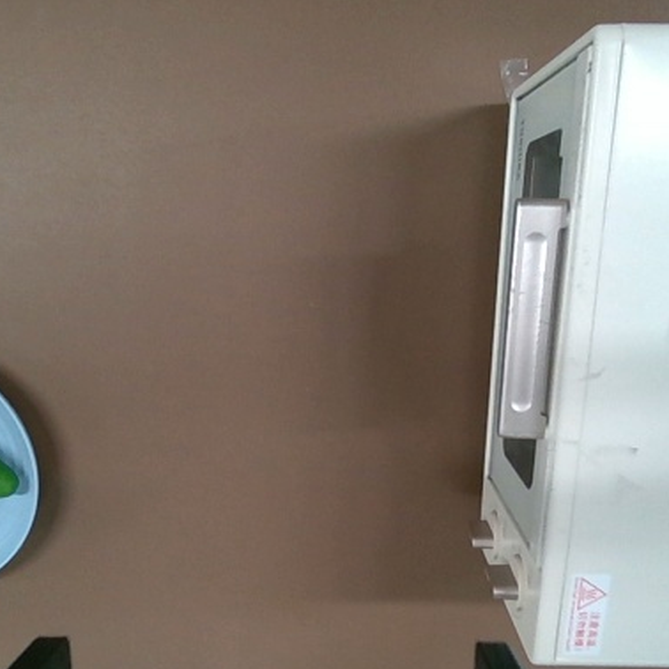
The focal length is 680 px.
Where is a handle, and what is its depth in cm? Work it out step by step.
Pixel: (538, 220)
Edge pixels: (517, 436), (542, 200)
Size in pixels = √((542 − 517)² + (436 − 200)²) = 237 px
Actual size ≈ 13.1 cm
Distance = focal length × actual size / size in pixels = 680 × 13.1 / 237 = 37.6 cm
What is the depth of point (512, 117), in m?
0.496
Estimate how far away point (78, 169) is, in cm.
53.6
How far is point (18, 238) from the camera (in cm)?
54.9
